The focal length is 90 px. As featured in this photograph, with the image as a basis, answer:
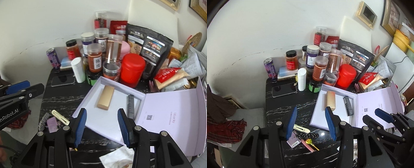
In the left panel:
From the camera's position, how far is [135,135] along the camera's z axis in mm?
68

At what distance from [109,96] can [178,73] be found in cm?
34.1

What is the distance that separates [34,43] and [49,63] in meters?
0.179

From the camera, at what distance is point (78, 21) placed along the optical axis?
364 mm

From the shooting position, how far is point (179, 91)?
0.788 ft

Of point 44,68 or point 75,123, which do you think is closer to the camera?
point 75,123

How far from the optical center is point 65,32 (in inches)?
15.70

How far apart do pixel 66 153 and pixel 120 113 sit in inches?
2.89

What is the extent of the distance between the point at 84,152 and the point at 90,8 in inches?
24.51

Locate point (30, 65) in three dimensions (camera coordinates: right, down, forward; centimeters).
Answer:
(-54.5, -14.2, 50.3)

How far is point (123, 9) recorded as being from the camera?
330 millimetres

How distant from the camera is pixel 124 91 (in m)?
0.410

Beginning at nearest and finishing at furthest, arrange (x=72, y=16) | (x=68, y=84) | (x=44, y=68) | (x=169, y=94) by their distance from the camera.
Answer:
(x=169, y=94) → (x=72, y=16) → (x=68, y=84) → (x=44, y=68)

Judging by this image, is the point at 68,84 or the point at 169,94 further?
the point at 68,84

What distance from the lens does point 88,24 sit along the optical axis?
0.388 metres

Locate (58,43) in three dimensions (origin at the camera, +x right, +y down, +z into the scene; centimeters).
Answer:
(-25.9, -23.4, 43.9)

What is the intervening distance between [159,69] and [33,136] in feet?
3.255

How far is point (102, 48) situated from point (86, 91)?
21.6 centimetres

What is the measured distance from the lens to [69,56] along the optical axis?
1.511 ft

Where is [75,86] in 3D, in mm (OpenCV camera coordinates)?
(-147, 10, 459)

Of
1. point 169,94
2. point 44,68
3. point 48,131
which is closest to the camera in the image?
point 169,94

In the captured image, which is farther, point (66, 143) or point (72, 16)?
point (72, 16)

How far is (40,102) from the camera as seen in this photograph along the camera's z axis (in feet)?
2.277
